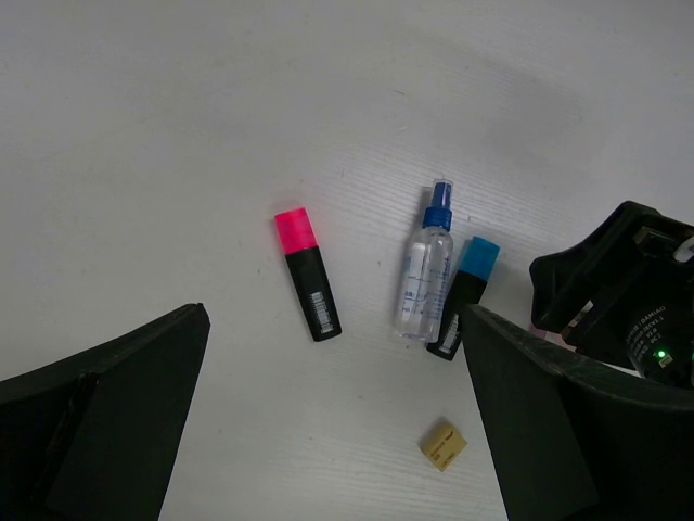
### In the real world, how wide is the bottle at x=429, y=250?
About 3.4 centimetres across.

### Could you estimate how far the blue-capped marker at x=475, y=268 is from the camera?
Looks like 35.2 centimetres.

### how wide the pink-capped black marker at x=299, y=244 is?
About 2.6 centimetres across.

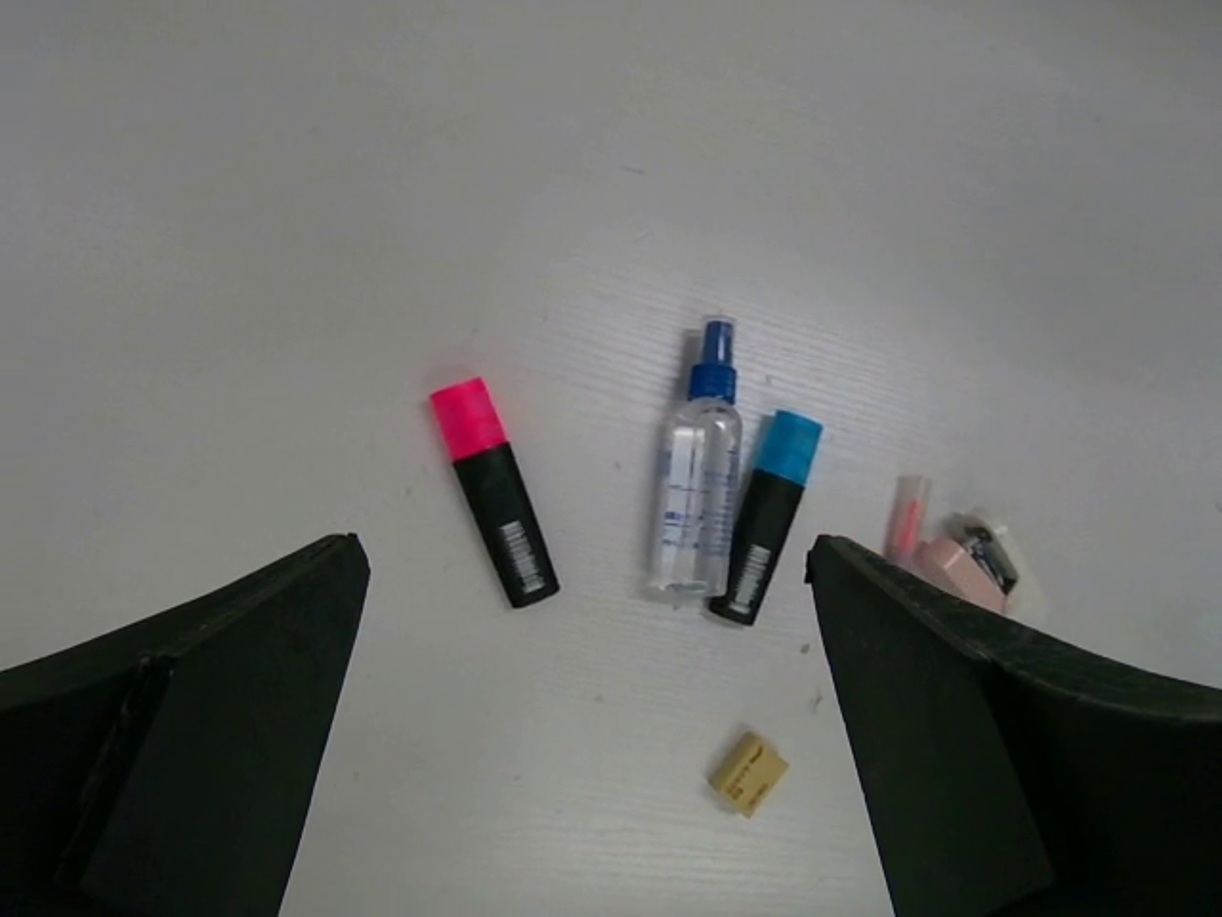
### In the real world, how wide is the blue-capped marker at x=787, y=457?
About 2.4 centimetres across.

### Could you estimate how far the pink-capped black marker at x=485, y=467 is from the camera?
Looks like 33.3 centimetres.

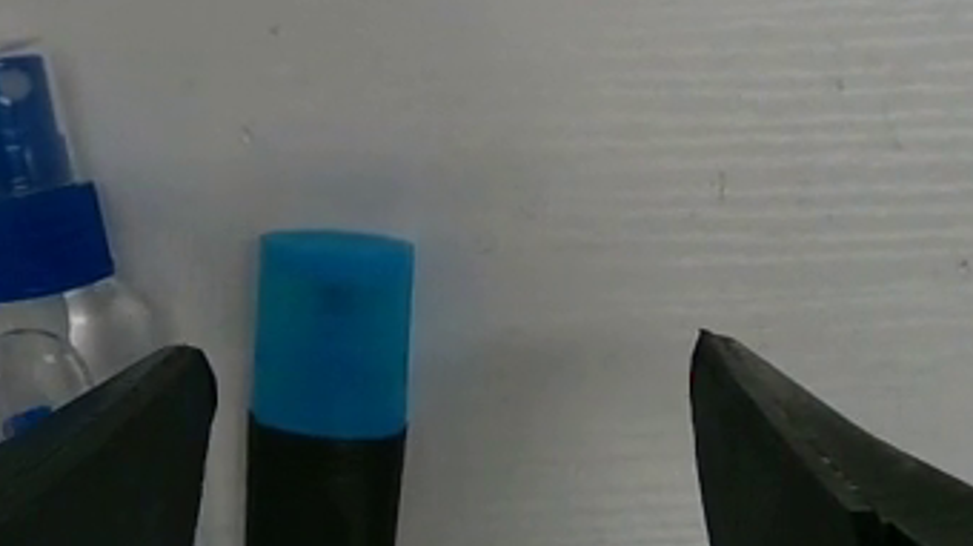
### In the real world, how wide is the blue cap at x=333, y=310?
About 2.6 centimetres across.

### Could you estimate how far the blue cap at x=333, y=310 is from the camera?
Looks like 18.8 centimetres.

